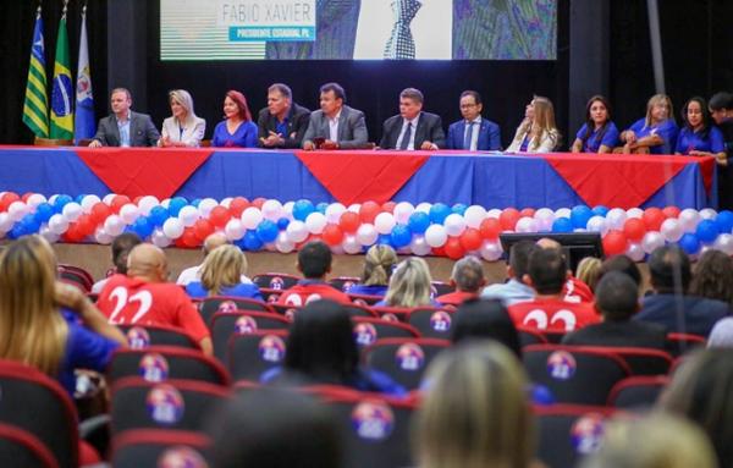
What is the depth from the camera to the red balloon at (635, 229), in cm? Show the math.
Opposite edges: (634, 217), (634, 242)
True size parallel to the image plane ≈ 17.0 cm
Size in pixels = 242 - 217 = 25 px
Focal length ≈ 2050 px
Distance from the camera = focal length × true size / size in pixels = 2050 × 17.0 / 25 = 1394.0 cm
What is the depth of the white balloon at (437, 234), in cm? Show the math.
Opposite edges: (436, 223), (436, 248)
True size parallel to the image plane ≈ 17.0 cm
Size in pixels = 248 - 223 = 25 px
Distance from the camera = focal length × true size / size in pixels = 2050 × 17.0 / 25 = 1394.0 cm
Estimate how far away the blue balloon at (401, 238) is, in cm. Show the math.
Opposite edges: (401, 224), (401, 248)
True size parallel to the image plane ≈ 17.1 cm
Size in pixels = 248 - 224 = 24 px
Distance from the camera = focal length × true size / size in pixels = 2050 × 17.1 / 24 = 1460.6 cm
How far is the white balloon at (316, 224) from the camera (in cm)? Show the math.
Opposite edges: (316, 212), (316, 234)
True size parallel to the image plane ≈ 16.5 cm
Size in pixels = 234 - 212 = 22 px
Distance from the camera = focal length × true size / size in pixels = 2050 × 16.5 / 22 = 1537.5 cm
